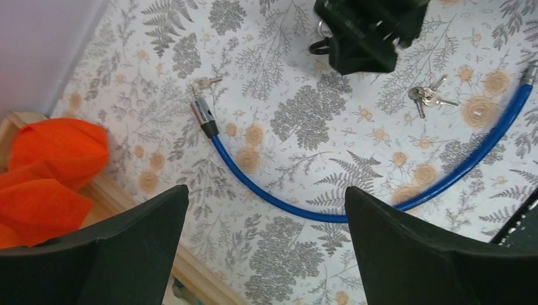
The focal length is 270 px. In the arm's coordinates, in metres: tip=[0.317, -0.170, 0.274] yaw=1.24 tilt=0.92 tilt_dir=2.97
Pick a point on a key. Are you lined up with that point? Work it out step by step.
Key: at (204, 82)
Where the gripper would land if it went straight down: (305, 172)
Gap right in the picture ≈ -0.162 m
Gap up in the picture ≈ 0.144 m
Picture right, in the arm's axes = (cos(yaw), sin(yaw)) = (cos(1.24), sin(1.24)) = (0.325, 0.946)
Picture up, in the arm's axes = (-sin(yaw), cos(yaw)) = (-0.946, 0.325)
Move = gap right · picture right + gap up · picture up = -0.162 · (0.325, 0.946) + 0.144 · (-0.946, 0.325) = (-0.189, -0.106) m
Goal = tip + move = (0.317, -0.170) + (-0.189, -0.106) = (0.128, -0.276) m
Distance to move = √((-0.189)² + (-0.106)²) = 0.217 m
Lined up (within 0.02 m)? 0.217 ≥ 0.02, so no
